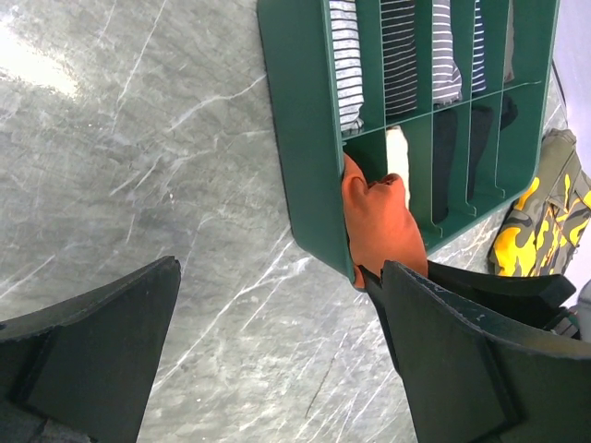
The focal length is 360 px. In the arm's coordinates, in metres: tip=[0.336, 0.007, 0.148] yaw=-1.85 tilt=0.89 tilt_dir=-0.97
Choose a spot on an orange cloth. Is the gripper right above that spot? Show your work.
Orange cloth: at (382, 230)
Where the gripper would land: (167, 210)
Offset right in the picture ≈ 0.096 m
Offset up in the picture ≈ -0.005 m
Picture right, in the arm's axes = (cos(yaw), sin(yaw)) = (cos(-1.85), sin(-1.85)) = (-0.276, -0.961)
Picture up, in the arm's axes = (-sin(yaw), cos(yaw)) = (0.961, -0.276)
Move = offset right × picture right + offset up × picture up = 0.096 × (-0.276, -0.961) + (-0.005) × (0.961, -0.276) = (-0.031, -0.091) m
Target = tip + move = (0.336, 0.007) + (-0.031, -0.091) = (0.305, -0.084) m
Length of the move = √((-0.031)² + (-0.091)²) = 0.096 m
Lined up (within 0.02 m)? 0.096 ≥ 0.02, so no
